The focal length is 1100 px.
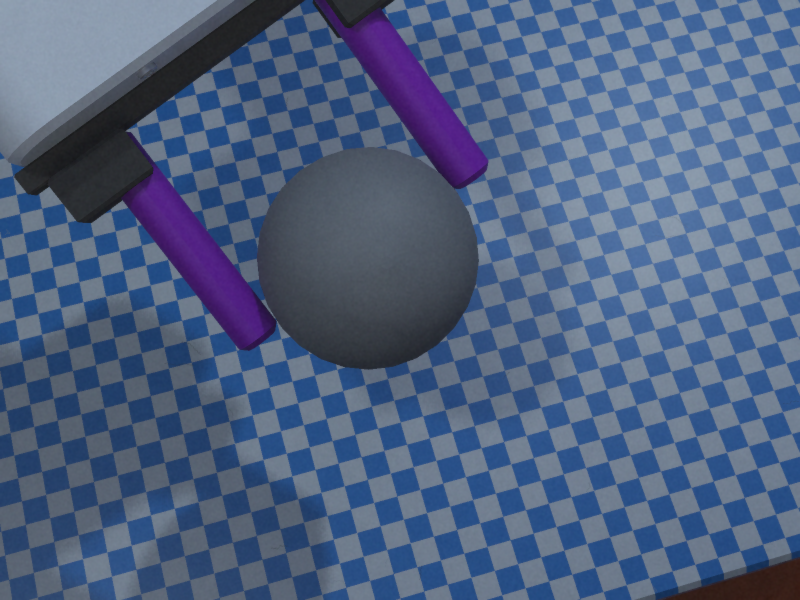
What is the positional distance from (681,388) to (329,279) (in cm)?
18.5

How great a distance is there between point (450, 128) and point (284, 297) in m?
0.060

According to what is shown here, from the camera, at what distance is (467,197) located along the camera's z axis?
0.420 m

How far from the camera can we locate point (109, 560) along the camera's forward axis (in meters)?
0.370

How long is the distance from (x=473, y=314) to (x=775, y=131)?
143mm

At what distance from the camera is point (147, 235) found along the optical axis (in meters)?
0.412

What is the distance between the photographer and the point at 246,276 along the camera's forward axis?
40.7cm

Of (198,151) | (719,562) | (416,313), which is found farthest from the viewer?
(198,151)

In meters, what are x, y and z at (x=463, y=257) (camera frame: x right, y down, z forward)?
(0.015, -0.010, 0.268)

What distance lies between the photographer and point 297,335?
27.2 cm

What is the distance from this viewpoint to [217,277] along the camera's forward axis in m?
0.270

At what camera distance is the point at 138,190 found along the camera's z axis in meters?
0.266

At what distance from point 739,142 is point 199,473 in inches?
9.46

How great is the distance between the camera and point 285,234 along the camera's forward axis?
10.36 inches

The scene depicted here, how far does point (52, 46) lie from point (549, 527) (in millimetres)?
229

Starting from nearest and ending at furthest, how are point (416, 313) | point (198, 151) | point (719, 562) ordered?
point (416, 313)
point (719, 562)
point (198, 151)

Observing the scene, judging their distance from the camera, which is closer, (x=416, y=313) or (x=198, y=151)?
(x=416, y=313)

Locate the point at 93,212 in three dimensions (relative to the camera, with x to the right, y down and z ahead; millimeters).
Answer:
(-72, -21, 261)

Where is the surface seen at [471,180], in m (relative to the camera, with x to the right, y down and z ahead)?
(0.018, -0.030, 0.281)

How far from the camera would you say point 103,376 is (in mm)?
392

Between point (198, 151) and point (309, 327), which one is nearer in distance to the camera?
point (309, 327)

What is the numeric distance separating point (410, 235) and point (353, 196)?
0.053 ft

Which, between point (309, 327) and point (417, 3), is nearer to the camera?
point (309, 327)
